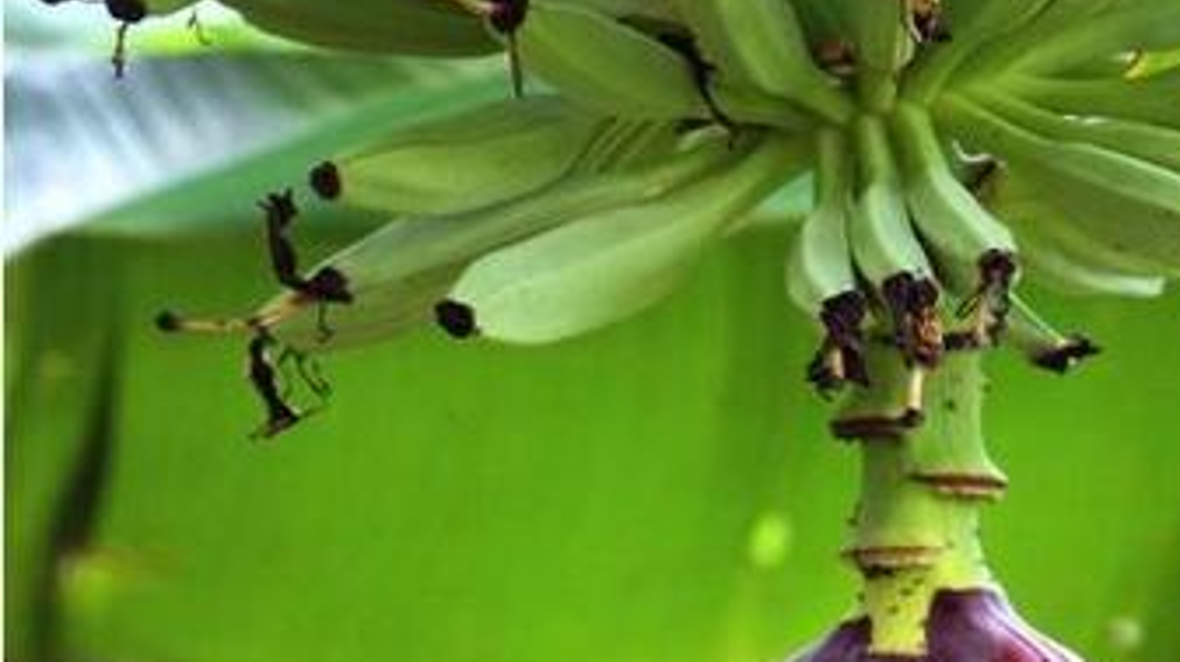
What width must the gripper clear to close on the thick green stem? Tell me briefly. Around 3.5 centimetres across.
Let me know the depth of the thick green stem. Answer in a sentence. It's roughly 109.2 centimetres from the lens.
